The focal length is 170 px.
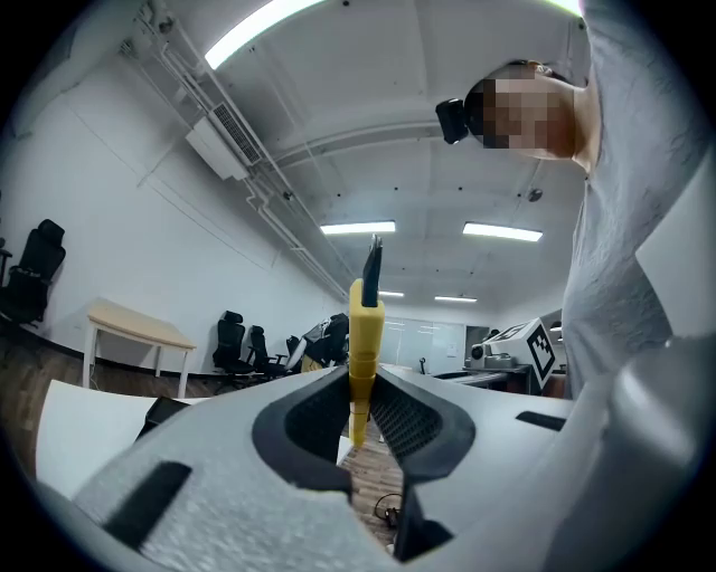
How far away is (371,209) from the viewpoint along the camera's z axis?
116.04 inches

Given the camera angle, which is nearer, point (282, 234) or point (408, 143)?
point (408, 143)

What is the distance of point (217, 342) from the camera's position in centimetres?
205.0

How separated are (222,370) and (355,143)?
375.6 centimetres

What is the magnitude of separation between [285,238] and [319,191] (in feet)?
3.382

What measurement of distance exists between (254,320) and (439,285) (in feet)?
16.851

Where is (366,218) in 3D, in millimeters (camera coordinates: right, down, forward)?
(148, -1295, 3201)

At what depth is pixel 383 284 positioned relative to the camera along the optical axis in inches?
221.64

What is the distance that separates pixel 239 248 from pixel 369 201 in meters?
2.323

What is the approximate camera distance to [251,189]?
6.236ft

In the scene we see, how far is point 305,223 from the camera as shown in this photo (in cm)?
329.9

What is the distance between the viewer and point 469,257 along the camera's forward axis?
3571 millimetres

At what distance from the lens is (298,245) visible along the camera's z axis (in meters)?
2.994

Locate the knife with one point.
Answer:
[366, 336]

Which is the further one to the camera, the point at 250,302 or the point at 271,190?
the point at 250,302

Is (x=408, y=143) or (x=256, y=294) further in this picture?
(x=256, y=294)

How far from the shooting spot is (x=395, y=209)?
9.290ft

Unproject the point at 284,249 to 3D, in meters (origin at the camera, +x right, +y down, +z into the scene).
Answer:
(-1.578, -0.731, 3.394)
